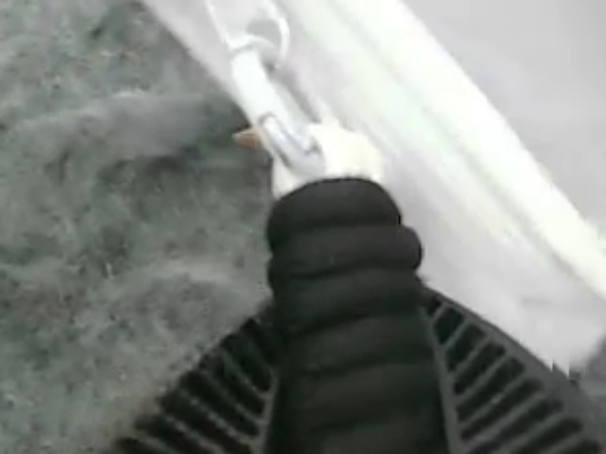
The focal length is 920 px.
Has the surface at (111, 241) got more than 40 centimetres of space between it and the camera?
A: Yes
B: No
B
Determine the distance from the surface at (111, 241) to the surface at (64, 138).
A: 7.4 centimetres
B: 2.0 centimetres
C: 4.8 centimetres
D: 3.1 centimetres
D
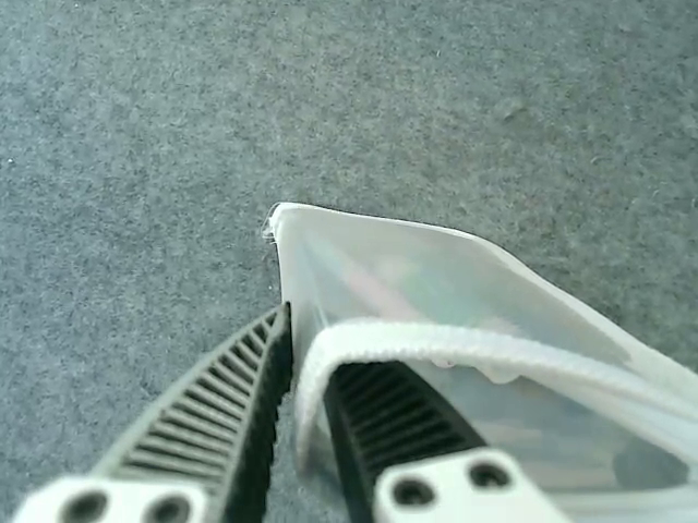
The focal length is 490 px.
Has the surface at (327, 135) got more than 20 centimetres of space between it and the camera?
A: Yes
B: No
A
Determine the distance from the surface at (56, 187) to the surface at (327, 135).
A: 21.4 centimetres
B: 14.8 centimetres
B
